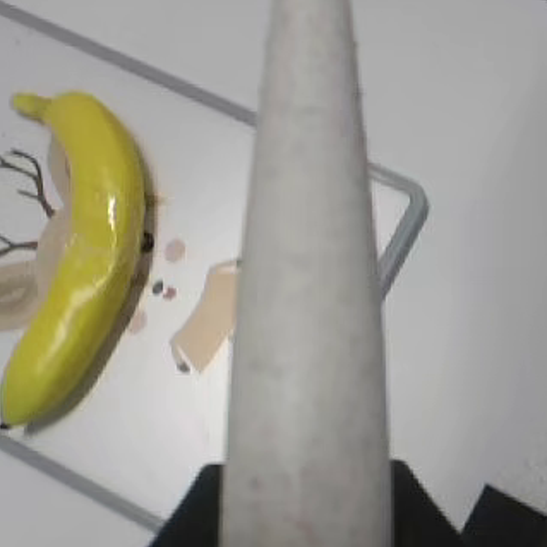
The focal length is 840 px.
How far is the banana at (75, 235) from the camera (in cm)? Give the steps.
Real span ≈ 15.4 cm
Opposite edges: (69, 394), (81, 92)
Span in the image = sqrt((81 - 69)^2 + (394 - 92)^2) = 302 px
Distance = focal length * real span / span in the image = 840 * 15.4 / 302 = 42.8 cm
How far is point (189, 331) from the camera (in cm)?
43.2
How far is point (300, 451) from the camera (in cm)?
9.0
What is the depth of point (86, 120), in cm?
42.7
